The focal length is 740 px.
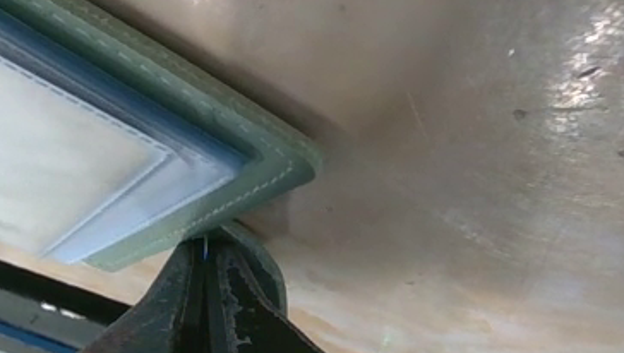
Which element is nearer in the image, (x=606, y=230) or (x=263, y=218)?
(x=606, y=230)

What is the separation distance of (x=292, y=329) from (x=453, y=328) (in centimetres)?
6.2

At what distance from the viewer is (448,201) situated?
107 mm

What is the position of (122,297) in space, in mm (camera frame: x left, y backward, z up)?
(58, -221, -36)

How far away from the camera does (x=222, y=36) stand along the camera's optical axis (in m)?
0.09

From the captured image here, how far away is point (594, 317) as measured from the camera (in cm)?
12.6

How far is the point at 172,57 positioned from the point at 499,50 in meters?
0.04

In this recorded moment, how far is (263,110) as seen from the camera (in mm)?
95

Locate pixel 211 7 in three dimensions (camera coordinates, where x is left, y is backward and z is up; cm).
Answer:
(1.2, -8.3, 1.9)

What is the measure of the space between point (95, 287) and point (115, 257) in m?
0.07

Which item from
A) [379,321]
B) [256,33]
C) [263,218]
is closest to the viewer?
[256,33]

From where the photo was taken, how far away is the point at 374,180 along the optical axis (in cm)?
10.8

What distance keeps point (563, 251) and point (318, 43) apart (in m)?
0.05

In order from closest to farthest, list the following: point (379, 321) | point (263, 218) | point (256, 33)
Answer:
1. point (256, 33)
2. point (263, 218)
3. point (379, 321)

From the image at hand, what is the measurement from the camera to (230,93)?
0.09 metres

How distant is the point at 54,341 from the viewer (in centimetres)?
31.2

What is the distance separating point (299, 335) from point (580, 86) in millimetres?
45

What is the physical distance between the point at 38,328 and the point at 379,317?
7.43 inches

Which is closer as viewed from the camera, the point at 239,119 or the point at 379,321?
the point at 239,119

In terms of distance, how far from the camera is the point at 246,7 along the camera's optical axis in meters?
0.08

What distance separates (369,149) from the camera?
101mm

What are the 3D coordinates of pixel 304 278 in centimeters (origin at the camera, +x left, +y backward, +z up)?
(0.2, -15.2, -2.1)
